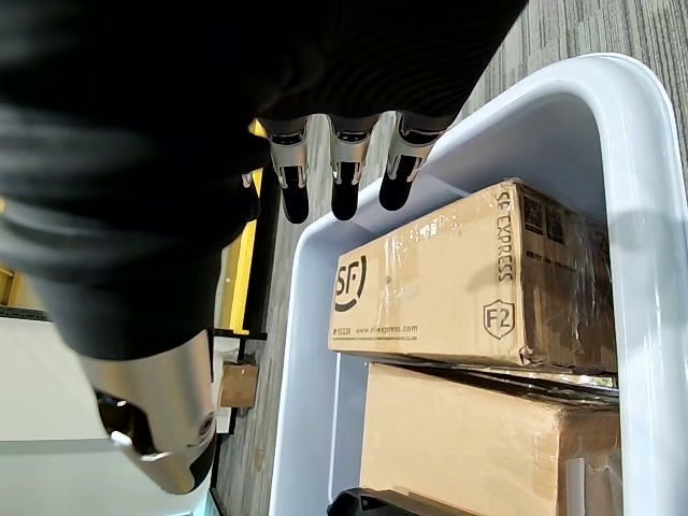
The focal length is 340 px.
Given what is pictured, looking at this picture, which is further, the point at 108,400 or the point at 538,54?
the point at 538,54

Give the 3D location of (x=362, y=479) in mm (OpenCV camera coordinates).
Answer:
(41, 240, 399)

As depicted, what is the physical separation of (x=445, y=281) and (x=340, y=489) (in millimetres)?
338

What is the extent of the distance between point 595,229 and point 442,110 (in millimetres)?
265

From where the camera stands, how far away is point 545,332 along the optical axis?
0.746 ft

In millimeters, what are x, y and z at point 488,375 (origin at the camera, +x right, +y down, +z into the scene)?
(143, 90, 303)

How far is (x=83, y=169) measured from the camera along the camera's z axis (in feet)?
0.155

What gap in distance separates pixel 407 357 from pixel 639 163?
23.3 centimetres

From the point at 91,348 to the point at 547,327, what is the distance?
0.833 feet

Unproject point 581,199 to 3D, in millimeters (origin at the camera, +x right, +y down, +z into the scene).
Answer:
(190, -56, 256)

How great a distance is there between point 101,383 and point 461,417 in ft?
0.967

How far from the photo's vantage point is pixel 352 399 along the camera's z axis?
462 millimetres

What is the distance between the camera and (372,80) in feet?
0.249

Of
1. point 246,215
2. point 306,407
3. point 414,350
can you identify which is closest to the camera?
point 246,215

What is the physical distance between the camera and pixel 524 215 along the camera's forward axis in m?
0.242

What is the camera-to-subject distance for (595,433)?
0.222m

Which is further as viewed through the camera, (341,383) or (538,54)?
(538,54)

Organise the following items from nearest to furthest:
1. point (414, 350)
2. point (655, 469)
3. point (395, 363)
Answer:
point (655, 469) → point (414, 350) → point (395, 363)

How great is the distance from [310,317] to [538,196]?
0.977 ft

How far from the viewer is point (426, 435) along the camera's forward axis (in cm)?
32.5

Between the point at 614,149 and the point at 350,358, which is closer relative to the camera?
the point at 614,149

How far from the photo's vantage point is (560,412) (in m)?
0.223

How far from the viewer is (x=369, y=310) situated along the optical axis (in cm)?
36.8
